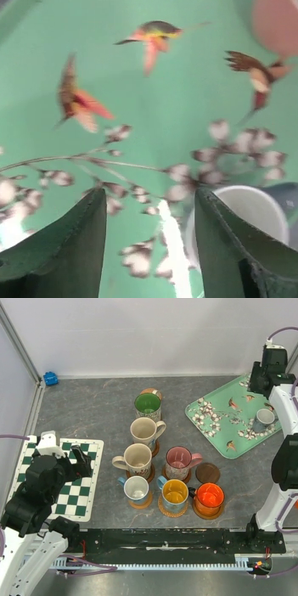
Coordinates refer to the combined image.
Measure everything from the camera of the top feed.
I'm trying to tell which is farther from the camera, point (54, 241) or point (281, 72). It would be point (281, 72).
I'm trying to tell which is farther from the camera, point (269, 107) or point (248, 287). It would be point (269, 107).
I'm trying to tell which is farther from the camera, point (190, 107) or point (209, 234). It would be point (190, 107).
